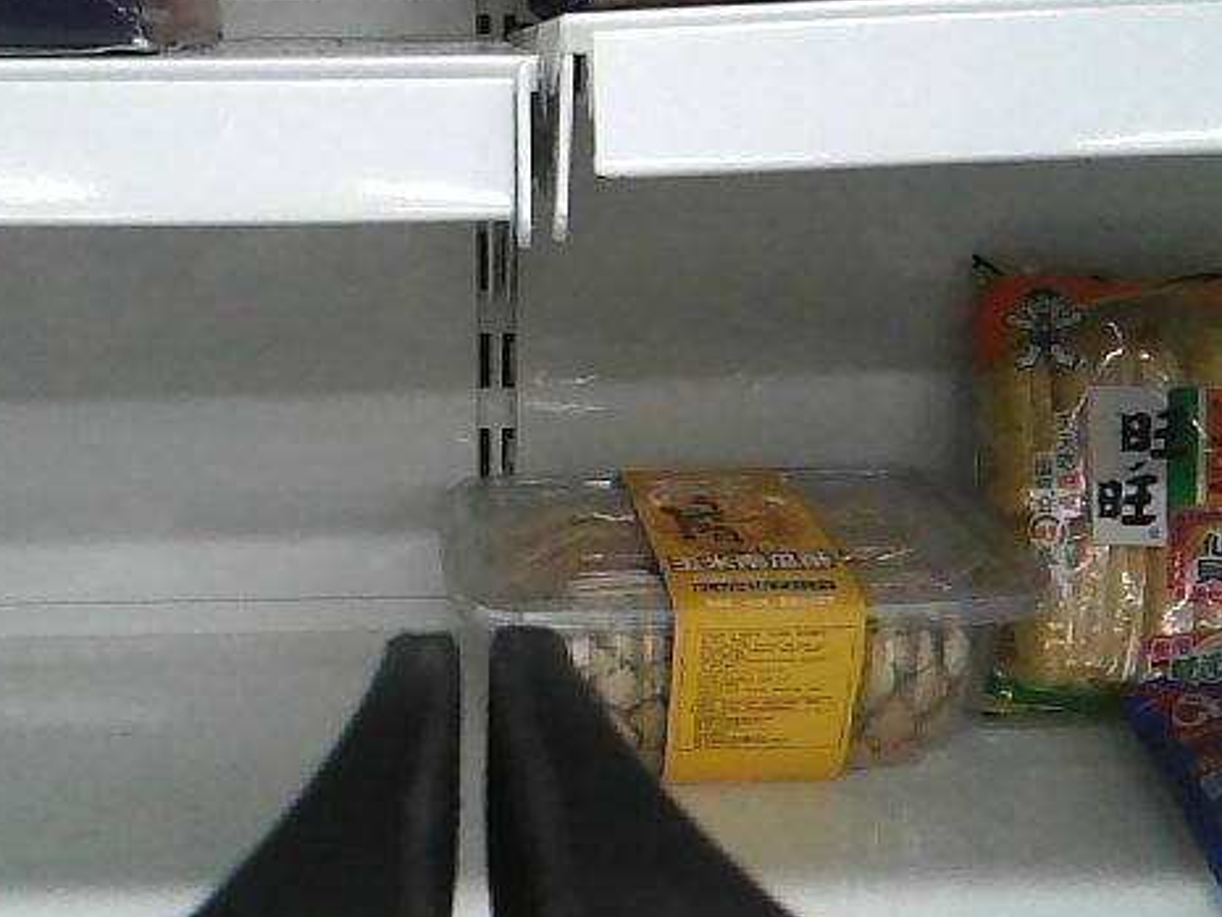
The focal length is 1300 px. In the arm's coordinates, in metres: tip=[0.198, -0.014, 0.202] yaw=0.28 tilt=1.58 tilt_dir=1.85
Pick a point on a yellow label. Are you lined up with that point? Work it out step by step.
Yellow label: pixel (768, 603)
Going straight down, the gripper lands: below the image
Offset right in the image ≈ 0.116 m
Offset up in the image ≈ 0.332 m
Image right, in the arm's axes = (cos(yaw), sin(yaw)) = (cos(0.28), sin(0.28)) = (0.961, 0.276)
Image up, in the arm's axes = (-sin(yaw), cos(yaw)) = (-0.276, 0.961)
Move = offset right * image right + offset up * image up = 0.116 * (0.961, 0.276) + 0.332 * (-0.276, 0.961) = (0.020, 0.351) m
New position = tip + move = (0.198, -0.014) + (0.020, 0.351) = (0.218, 0.337) m
Distance to move = sqrt(0.020^2 + 0.351^2) = 0.352 m
Lined up (within 0.02 m)? 0.352 >= 0.02, so no
